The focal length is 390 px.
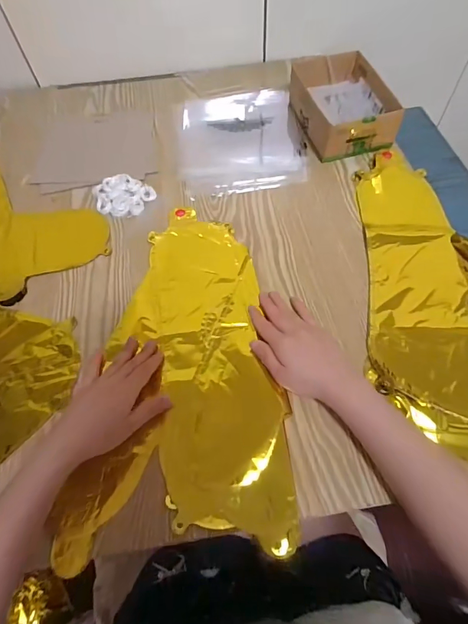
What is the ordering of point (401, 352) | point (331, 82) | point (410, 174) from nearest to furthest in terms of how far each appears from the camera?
point (401, 352) → point (410, 174) → point (331, 82)

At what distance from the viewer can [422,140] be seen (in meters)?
0.673

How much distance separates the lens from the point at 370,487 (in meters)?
0.397

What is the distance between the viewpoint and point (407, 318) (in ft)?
1.561

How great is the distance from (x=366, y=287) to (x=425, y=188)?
20.7cm

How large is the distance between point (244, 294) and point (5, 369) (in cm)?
30.4

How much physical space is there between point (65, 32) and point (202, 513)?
2.632ft

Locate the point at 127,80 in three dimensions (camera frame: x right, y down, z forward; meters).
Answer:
(-0.216, -0.470, 0.747)

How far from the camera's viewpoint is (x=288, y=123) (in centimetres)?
66.3

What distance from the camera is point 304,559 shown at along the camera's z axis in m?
0.523

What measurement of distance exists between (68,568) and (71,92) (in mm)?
778

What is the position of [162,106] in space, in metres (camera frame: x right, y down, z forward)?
(-0.133, -0.384, 0.692)

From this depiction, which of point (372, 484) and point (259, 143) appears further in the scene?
point (259, 143)

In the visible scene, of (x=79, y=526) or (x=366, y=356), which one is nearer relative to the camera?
(x=79, y=526)

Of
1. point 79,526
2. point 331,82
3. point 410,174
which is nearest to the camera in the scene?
point 79,526

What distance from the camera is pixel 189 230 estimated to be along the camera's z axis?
0.557 meters

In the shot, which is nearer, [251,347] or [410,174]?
[251,347]

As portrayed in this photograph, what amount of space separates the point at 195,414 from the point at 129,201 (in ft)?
1.097

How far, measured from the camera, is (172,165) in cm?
62.3

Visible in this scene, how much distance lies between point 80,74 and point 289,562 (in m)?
0.898

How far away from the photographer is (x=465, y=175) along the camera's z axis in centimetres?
61.4

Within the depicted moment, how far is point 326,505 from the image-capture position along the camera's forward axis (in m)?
0.391

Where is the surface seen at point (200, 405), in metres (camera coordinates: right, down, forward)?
(-0.037, 0.103, 0.440)
